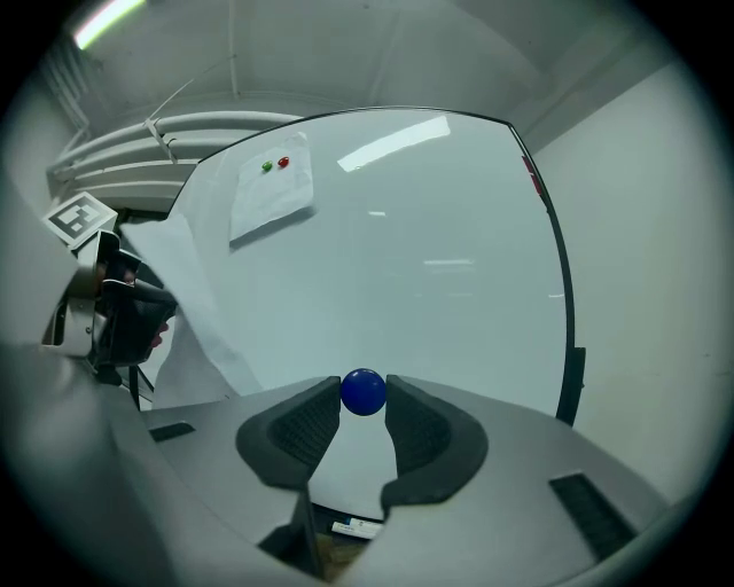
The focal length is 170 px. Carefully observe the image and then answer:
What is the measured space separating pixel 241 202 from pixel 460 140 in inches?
20.12

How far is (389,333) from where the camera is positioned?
217 mm

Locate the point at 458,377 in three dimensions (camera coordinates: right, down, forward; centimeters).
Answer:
(11.6, 11.1, 19.2)

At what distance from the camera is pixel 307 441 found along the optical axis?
69 mm

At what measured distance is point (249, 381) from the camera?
22.8cm

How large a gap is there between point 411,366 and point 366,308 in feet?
0.306

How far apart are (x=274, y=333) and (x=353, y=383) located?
0.189 m

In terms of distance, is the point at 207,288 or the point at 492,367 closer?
the point at 492,367

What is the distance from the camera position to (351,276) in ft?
0.788

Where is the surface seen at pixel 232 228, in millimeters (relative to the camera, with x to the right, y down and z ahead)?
(-282, -130, 298)

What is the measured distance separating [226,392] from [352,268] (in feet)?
1.012

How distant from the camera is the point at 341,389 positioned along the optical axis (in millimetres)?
103

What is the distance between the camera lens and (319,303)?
0.239m

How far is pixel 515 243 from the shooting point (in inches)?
8.58

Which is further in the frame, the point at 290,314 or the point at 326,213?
the point at 326,213

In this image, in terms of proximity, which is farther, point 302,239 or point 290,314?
point 302,239

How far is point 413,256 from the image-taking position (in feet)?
0.775
